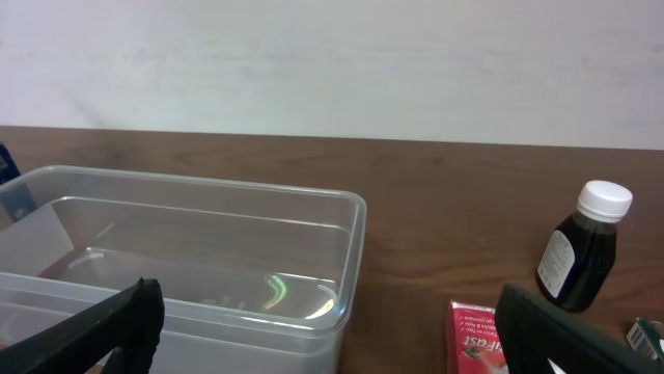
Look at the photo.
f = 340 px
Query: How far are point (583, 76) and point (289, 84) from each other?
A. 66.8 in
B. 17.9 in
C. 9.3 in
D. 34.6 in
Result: B
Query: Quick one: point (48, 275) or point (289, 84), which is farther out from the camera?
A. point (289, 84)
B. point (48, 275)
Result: A
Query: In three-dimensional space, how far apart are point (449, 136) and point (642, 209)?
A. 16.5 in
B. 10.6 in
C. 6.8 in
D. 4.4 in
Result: B
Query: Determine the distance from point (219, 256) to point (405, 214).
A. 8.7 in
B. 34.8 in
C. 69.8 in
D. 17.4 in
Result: A
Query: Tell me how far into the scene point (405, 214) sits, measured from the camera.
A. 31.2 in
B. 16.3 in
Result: B
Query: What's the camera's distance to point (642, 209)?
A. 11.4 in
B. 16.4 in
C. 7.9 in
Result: B
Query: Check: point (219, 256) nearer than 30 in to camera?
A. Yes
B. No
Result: A
